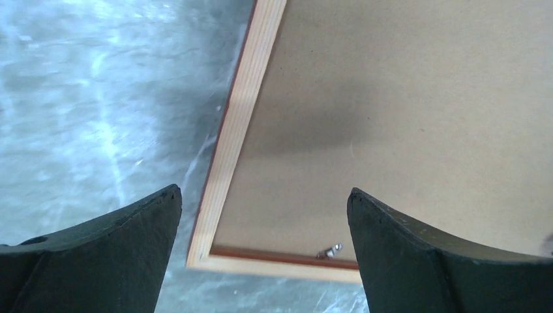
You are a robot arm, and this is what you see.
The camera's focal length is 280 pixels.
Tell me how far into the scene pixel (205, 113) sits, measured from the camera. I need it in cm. 17.6
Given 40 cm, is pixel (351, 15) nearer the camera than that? Yes
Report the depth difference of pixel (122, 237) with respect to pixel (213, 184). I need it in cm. -9.1
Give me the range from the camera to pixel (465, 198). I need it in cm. 25.1
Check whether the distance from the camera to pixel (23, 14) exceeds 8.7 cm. Yes
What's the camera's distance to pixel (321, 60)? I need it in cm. 17.6
